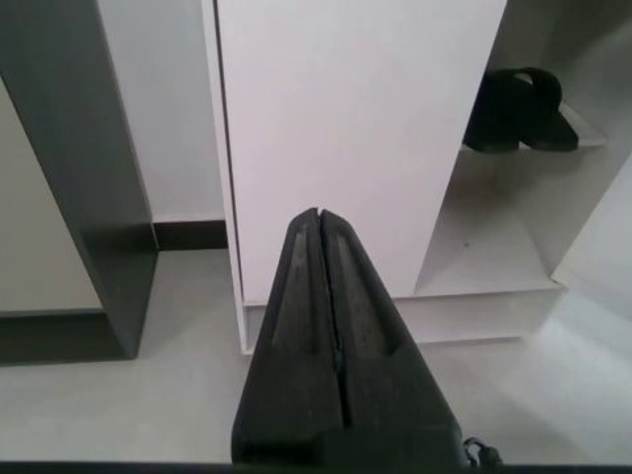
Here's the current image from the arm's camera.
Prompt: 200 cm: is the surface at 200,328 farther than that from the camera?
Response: no

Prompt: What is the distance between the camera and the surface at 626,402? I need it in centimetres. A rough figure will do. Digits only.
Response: 73

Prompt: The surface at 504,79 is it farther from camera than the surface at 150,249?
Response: no

